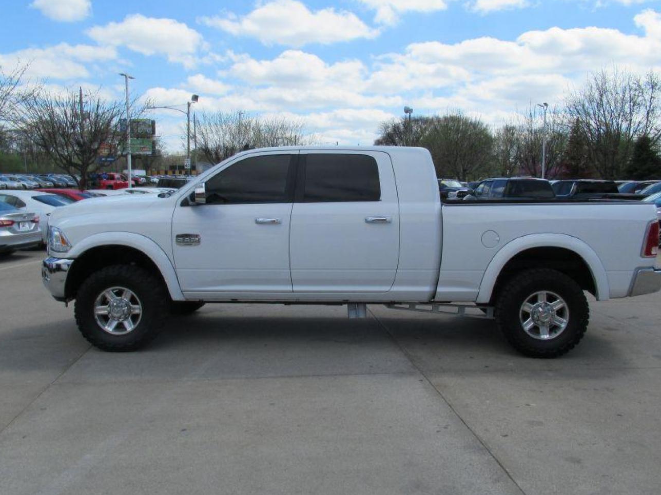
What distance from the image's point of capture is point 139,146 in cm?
4511

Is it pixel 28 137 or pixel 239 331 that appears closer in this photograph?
pixel 239 331

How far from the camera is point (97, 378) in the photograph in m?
5.48

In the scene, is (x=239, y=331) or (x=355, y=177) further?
(x=239, y=331)

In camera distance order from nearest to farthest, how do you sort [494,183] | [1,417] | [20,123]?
1. [1,417]
2. [494,183]
3. [20,123]

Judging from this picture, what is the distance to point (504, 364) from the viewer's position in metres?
5.80

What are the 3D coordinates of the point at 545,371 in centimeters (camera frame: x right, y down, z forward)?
(197, 113, 556)

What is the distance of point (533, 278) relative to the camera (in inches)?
229

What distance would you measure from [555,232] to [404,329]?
2.22 m

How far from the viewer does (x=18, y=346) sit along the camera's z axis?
6.58 metres

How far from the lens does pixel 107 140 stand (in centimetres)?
3200

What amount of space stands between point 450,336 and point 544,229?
1.75 meters

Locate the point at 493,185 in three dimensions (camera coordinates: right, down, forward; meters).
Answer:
(5.19, -1.97, 19.33)

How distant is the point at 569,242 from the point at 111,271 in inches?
174

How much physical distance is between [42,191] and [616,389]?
17.3 m

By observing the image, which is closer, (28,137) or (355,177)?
(355,177)

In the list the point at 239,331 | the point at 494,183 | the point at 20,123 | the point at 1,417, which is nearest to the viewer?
the point at 1,417

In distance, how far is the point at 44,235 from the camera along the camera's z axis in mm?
15388

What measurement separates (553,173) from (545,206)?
179ft

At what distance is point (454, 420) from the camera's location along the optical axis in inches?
173

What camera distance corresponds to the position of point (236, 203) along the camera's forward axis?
19.8 feet

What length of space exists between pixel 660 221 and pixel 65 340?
16732 mm

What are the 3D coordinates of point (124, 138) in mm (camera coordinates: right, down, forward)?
(-10945, -5846, 33160)
